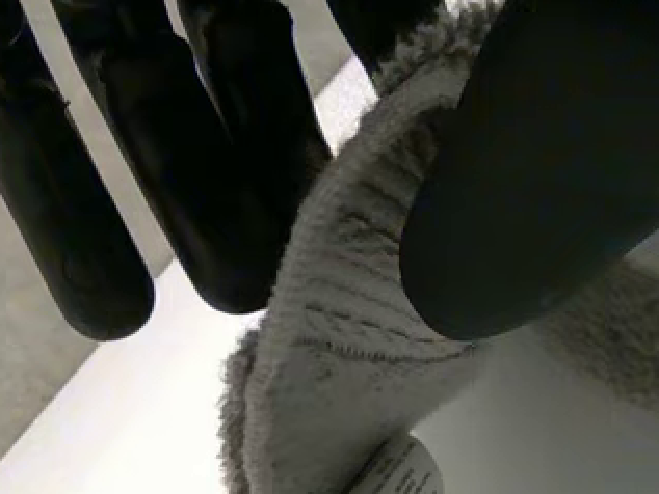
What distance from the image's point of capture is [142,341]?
601mm

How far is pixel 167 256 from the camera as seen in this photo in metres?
0.678

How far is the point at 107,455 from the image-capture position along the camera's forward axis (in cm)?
50.8

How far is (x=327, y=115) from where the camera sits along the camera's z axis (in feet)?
2.242

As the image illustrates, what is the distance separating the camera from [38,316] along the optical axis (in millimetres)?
637
